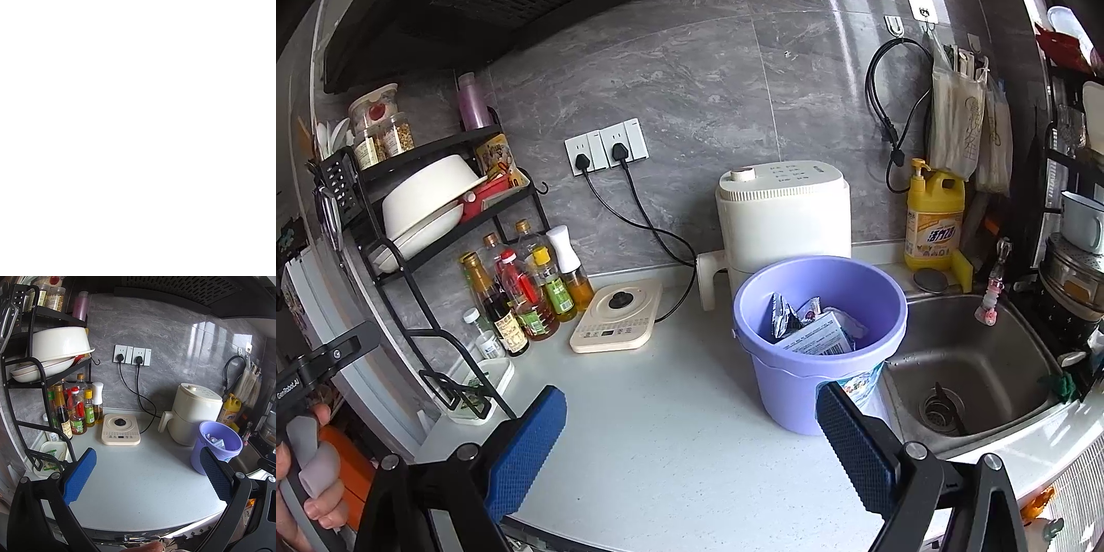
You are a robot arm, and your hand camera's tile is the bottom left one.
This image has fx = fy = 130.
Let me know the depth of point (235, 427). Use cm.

About 70.6 cm.

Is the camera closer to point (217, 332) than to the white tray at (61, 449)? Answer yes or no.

No.

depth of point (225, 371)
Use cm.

About 63.8 cm.

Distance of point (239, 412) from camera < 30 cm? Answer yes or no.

No.

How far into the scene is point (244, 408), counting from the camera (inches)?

About 28.9 in.

